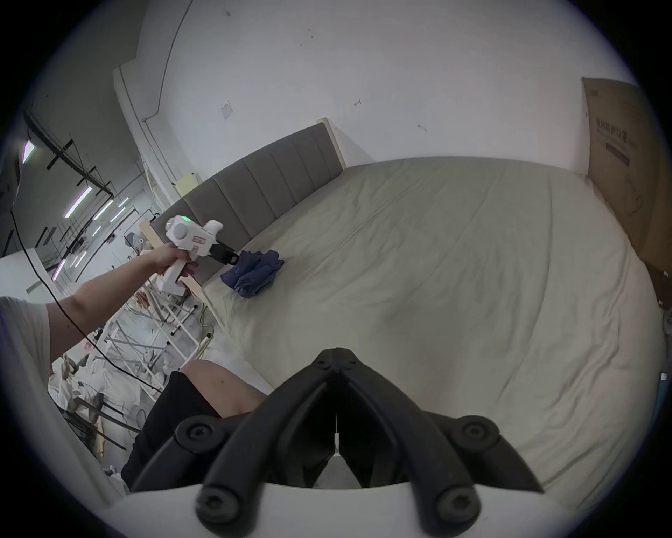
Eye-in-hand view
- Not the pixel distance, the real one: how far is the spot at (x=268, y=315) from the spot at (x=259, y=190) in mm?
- approximately 675 millimeters
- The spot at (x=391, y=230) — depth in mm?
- approximately 522 millimeters
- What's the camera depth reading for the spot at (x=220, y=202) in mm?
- approximately 744 millimeters
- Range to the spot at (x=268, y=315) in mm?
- approximately 457 millimeters
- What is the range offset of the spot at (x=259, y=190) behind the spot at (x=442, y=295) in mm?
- approximately 547 millimeters
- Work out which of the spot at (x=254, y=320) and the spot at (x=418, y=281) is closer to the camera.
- the spot at (x=418, y=281)
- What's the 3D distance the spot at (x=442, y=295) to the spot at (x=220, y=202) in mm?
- approximately 880 millimeters
